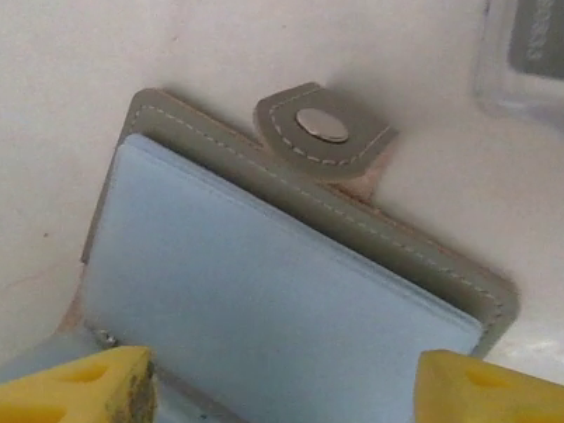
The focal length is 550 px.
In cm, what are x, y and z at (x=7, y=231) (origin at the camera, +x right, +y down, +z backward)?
(-8.8, 0.6, -17.6)

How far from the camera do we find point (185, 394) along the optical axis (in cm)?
16.2

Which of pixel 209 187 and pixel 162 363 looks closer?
pixel 209 187

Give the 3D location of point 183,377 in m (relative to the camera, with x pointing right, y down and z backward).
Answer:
(-0.028, 0.047, -0.160)

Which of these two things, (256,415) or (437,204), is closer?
(437,204)

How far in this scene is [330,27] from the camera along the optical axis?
12.1 cm

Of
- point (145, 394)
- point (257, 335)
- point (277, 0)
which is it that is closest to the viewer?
point (145, 394)

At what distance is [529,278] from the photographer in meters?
0.125

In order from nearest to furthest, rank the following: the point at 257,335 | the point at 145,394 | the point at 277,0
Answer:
1. the point at 145,394
2. the point at 277,0
3. the point at 257,335

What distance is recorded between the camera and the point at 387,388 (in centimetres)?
13.9

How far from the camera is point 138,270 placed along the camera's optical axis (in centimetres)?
15.3

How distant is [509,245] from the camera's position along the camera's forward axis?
124 millimetres

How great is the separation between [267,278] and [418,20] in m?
0.071

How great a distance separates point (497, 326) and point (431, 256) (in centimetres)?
2.3

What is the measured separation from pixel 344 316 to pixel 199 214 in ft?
0.144

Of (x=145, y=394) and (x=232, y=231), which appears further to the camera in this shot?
(x=232, y=231)

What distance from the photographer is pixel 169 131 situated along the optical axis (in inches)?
5.55

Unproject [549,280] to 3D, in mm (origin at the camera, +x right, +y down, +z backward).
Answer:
(59, 15, -123)

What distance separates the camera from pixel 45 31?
0.483 feet

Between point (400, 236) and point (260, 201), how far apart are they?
35 mm

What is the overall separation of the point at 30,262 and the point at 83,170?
0.041 m

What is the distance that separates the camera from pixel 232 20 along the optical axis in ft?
0.422
